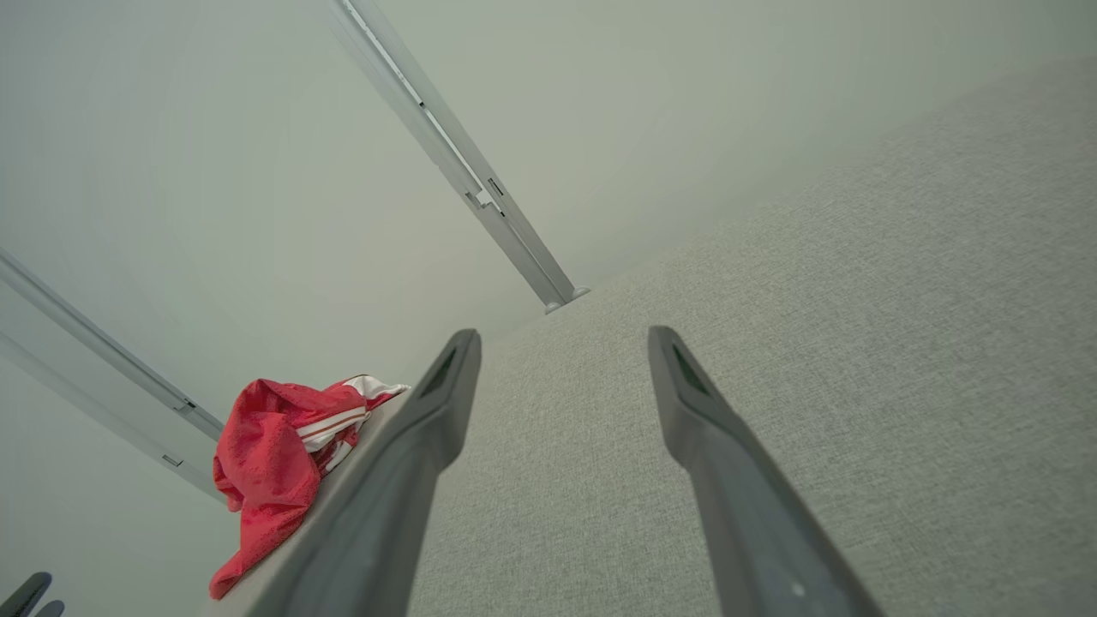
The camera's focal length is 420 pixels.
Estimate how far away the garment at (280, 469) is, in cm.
44.6
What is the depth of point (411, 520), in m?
0.069
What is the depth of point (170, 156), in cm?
75.1
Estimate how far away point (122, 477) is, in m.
0.769
